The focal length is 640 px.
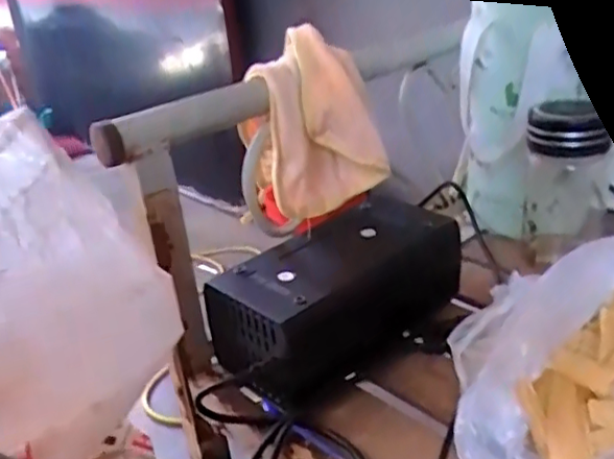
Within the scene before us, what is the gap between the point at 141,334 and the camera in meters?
0.372

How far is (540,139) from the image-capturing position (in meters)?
0.526

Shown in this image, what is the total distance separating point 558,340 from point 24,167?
363 millimetres

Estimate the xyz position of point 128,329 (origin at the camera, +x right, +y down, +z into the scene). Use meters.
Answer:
(-0.103, 0.058, 0.372)

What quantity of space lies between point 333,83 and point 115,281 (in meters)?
0.252

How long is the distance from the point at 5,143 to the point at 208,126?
0.579ft

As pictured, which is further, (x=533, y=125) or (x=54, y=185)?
(x=533, y=125)

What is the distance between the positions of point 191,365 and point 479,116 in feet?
1.201

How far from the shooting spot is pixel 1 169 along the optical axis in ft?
1.095

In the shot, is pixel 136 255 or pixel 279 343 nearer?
pixel 136 255

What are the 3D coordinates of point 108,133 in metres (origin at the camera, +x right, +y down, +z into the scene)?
(-0.136, -0.066, 0.438)

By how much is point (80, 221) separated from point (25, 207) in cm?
3.1

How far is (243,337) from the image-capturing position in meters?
0.500

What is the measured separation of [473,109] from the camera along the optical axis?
632 mm

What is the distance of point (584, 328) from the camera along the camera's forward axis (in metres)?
0.478

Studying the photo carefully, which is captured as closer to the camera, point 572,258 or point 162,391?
point 572,258

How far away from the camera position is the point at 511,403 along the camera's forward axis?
423 millimetres

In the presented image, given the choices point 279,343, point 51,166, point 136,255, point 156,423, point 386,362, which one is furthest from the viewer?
point 156,423

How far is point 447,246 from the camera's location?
1.879ft

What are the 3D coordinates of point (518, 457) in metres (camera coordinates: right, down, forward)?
(0.136, 0.146, 0.412)

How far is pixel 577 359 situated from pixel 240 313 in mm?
244

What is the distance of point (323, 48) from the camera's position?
519 mm

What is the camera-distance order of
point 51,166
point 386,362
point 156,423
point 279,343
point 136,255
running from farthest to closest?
1. point 156,423
2. point 386,362
3. point 279,343
4. point 136,255
5. point 51,166
